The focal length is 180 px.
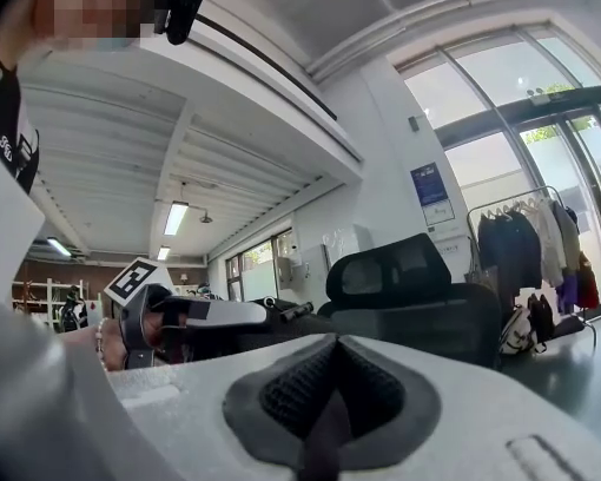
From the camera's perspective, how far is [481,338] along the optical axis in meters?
0.222

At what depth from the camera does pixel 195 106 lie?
1.090 metres

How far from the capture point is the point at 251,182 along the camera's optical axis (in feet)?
8.241

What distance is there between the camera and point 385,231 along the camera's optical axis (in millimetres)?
1888

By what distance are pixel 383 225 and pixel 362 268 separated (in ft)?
5.274

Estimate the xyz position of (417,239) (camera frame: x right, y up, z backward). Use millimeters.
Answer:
(301, 3, -400)

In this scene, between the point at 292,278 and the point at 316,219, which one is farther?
the point at 316,219

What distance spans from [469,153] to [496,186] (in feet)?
1.786

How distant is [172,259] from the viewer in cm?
487.3

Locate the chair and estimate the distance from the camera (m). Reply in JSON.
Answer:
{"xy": [414, 281], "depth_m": 0.380}

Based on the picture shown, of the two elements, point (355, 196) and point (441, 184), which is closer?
point (441, 184)

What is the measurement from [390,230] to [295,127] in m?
1.434

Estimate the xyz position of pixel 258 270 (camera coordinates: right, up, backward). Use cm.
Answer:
(-100.0, -70.3, -424.4)

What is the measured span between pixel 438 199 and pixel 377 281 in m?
1.633

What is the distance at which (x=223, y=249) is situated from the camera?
4971mm

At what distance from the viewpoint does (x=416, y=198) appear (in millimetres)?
1650

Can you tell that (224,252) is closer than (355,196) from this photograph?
No

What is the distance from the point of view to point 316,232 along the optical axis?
267.8 centimetres
